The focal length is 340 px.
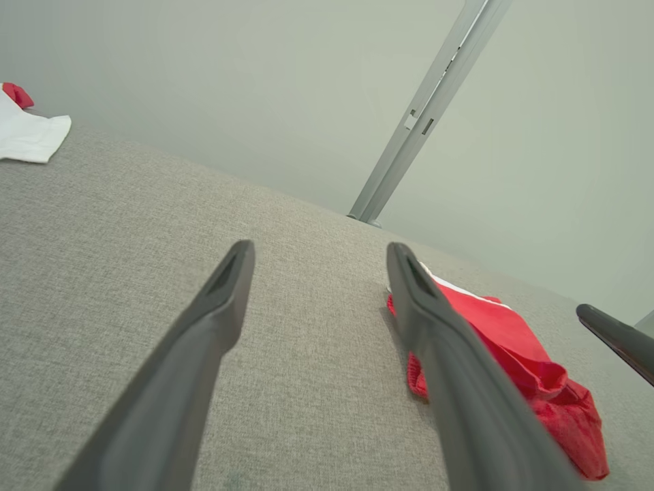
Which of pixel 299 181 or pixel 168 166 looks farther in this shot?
pixel 299 181

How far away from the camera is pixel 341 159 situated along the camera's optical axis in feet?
2.332

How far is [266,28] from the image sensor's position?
561 mm

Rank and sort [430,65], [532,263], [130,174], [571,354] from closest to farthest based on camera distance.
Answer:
[130,174]
[571,354]
[430,65]
[532,263]

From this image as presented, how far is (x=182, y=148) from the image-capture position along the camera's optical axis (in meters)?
0.660

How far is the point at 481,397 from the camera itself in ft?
0.209

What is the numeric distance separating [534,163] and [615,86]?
8.13 inches

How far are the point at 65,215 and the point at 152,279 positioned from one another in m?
0.087

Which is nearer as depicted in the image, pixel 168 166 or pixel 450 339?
pixel 450 339

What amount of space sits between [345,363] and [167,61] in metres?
0.613

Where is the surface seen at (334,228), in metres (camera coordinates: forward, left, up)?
(0.406, -0.009, 0.021)

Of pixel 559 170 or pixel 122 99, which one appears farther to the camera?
pixel 559 170

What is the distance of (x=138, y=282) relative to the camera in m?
0.214

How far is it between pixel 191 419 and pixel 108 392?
13.6 centimetres

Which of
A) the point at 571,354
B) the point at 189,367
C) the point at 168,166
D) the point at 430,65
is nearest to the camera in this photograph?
the point at 189,367

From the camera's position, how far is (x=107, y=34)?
0.535 metres

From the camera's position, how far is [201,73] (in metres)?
0.589

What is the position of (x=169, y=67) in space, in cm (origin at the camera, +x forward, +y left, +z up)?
(57.7, 28.9, 32.7)

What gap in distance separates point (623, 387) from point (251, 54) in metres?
0.739

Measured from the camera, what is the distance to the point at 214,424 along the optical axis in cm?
17.2

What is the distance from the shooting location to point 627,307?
107.3cm

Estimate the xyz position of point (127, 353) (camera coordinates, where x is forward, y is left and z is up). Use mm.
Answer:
(178, 111, -60)

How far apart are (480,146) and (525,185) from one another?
0.163m
